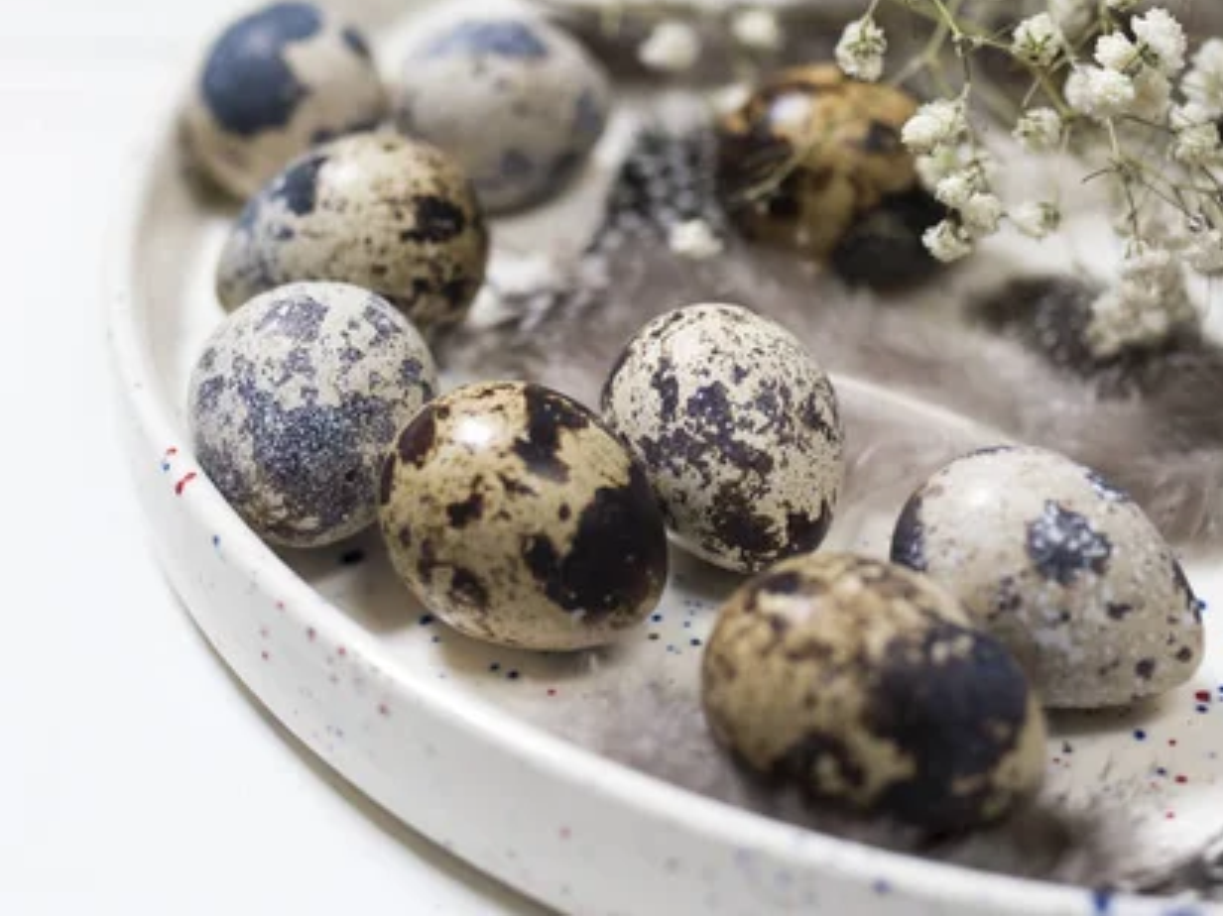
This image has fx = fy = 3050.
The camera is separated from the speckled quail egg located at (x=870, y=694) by 27.1 centimeters.
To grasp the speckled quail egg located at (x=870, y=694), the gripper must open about 2.2 centimeters.
